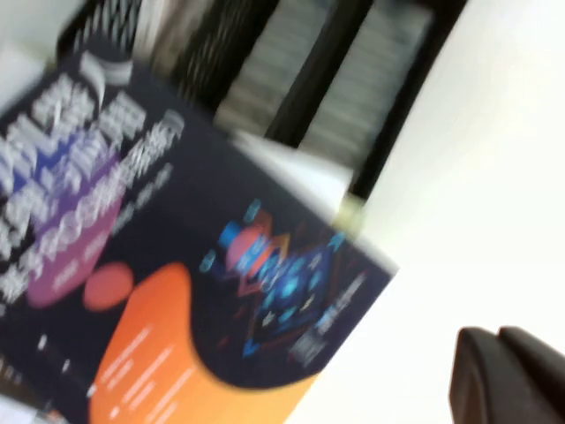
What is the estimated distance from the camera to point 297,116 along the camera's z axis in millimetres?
466

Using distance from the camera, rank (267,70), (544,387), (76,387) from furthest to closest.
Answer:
(267,70), (76,387), (544,387)

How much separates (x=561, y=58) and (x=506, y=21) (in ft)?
0.217

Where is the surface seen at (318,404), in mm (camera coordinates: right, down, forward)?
(29, 141, 419)

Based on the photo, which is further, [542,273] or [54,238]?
[542,273]

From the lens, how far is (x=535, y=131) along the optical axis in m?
0.515

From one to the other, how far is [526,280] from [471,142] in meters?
0.136

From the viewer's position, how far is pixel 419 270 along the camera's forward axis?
46.3cm

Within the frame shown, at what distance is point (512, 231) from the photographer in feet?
1.577

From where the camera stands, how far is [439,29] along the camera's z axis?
0.527 metres

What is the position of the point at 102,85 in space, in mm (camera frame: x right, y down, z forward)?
(-111, -87, 338)

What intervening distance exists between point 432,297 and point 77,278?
28.9 cm

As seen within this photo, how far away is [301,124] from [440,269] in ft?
0.579

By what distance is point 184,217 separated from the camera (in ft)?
1.042

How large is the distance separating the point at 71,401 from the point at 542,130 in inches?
18.31

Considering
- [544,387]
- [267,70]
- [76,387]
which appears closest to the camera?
[544,387]

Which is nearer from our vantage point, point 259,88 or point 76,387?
point 76,387

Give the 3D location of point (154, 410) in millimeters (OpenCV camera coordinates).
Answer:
(-66, 98, 282)

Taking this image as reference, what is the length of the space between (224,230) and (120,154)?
0.080 m

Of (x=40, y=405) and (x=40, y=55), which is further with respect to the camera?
(x=40, y=55)

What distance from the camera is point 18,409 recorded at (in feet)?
1.009

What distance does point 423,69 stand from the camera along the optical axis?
0.508 metres

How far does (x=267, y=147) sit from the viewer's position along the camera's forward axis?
352 mm
